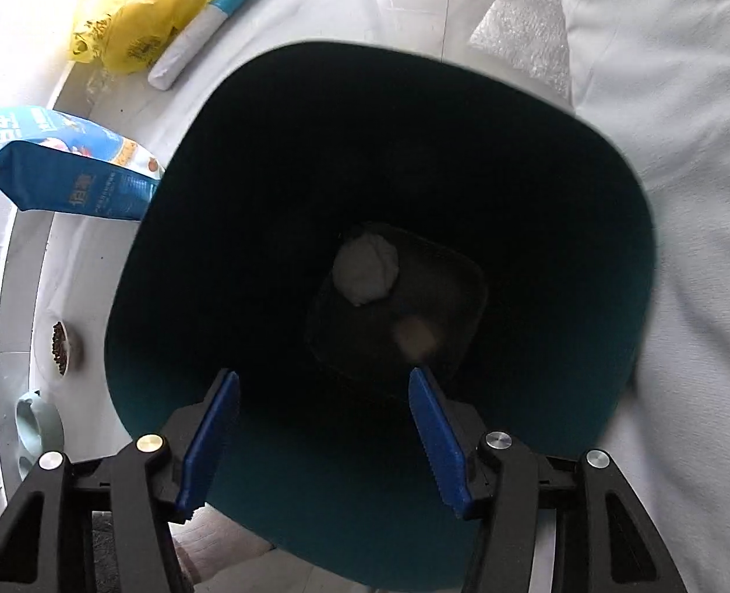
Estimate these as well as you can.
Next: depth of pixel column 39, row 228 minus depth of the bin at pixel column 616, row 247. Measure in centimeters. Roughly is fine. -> Close to 36 centimeters.
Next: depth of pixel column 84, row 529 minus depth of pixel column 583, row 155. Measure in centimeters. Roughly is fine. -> Close to -8 centimeters.
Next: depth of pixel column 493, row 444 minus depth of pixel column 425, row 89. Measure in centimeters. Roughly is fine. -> Close to -7 centimeters.
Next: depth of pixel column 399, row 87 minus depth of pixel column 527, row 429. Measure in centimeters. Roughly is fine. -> Close to -3 centimeters.
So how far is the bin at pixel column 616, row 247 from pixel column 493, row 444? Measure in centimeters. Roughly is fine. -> The distance is about 11 centimeters.
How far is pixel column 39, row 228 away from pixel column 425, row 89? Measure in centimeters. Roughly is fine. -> They're about 77 centimeters apart.
